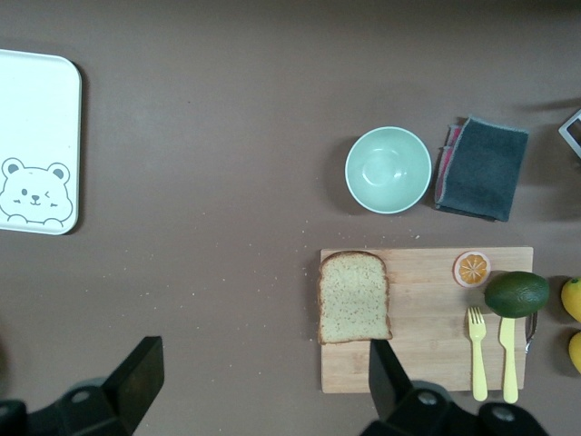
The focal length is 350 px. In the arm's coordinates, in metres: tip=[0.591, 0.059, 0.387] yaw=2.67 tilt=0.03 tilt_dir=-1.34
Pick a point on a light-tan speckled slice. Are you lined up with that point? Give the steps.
Light-tan speckled slice: at (353, 297)
Spot straight below the gripper: (287, 233)
Error right in the image ≈ 0.099 m
Error up in the image ≈ -0.093 m
Image right, in the arm's axes = (cos(yaw), sin(yaw)) = (cos(2.67), sin(2.67)) = (-0.891, 0.454)
Image up, in the arm's axes = (-sin(yaw), cos(yaw)) = (-0.454, -0.891)
Move = error right · image right + error up · image up = 0.099 · (-0.891, 0.454) + (-0.093) · (-0.454, -0.891) = (-0.046, 0.128) m
Target = tip + move = (0.591, 0.059) + (-0.046, 0.128) = (0.545, 0.187) m
Distance to move = √((-0.046)² + 0.128²) = 0.136 m
Lined up (within 0.02 m)? 0.136 ≥ 0.02, so no
